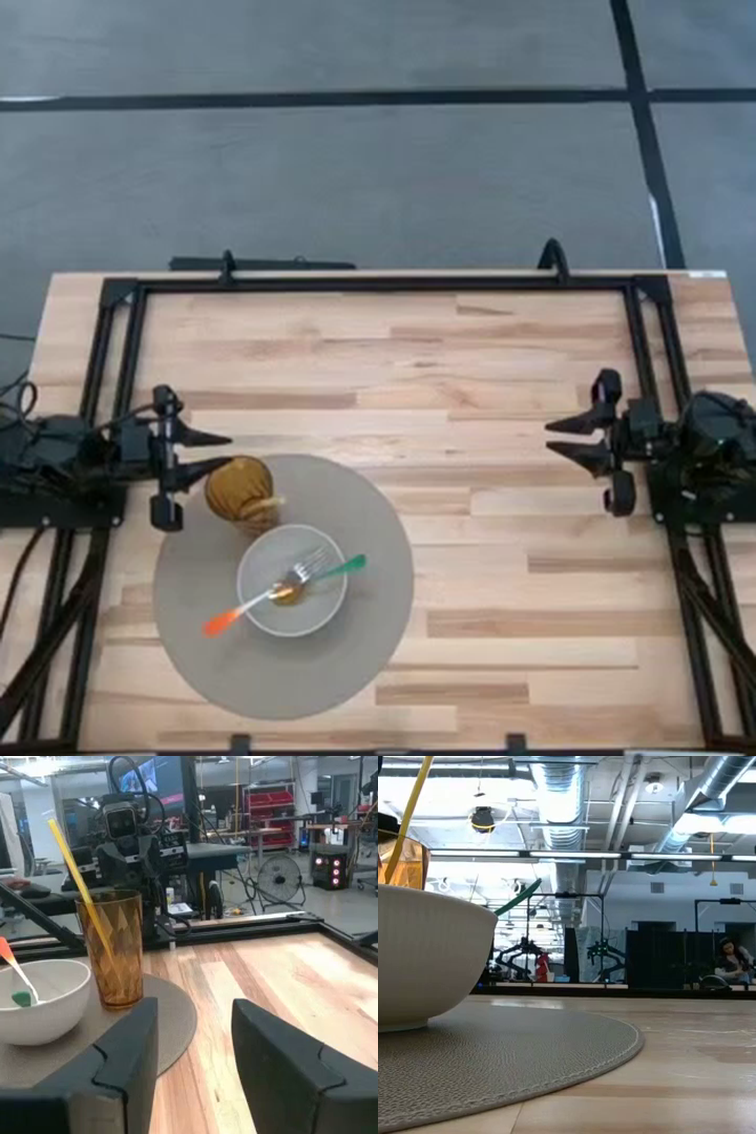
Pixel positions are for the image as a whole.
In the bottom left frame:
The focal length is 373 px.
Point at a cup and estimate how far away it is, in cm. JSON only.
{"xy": [114, 948], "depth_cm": 51.1}
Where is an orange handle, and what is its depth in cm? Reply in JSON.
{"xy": [6, 954], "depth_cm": 54.4}
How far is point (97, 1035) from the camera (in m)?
0.474
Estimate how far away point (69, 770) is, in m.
4.882
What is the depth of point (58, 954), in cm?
79.8
